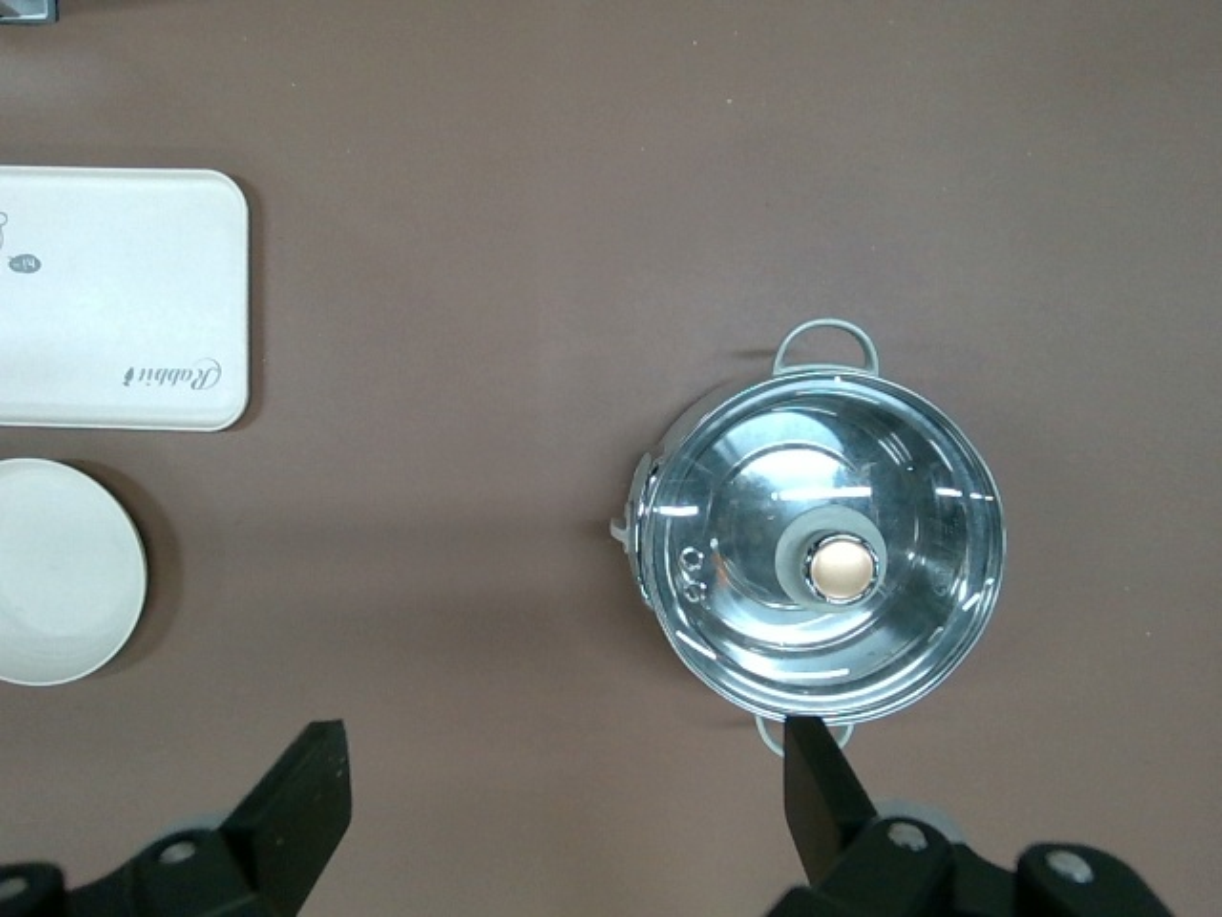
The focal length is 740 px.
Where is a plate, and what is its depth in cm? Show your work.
Location: (73, 574)
Endpoints: (73, 469), (73, 679)
Span in the image = 679 - 469 = 210 px
Physical span ≈ 18.6 cm
Depth = focal length × physical span / span in the image = 740 × 18.6 / 210 = 65.5 cm
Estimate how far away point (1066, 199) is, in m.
0.600
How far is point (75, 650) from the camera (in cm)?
65.3
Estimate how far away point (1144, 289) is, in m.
0.603
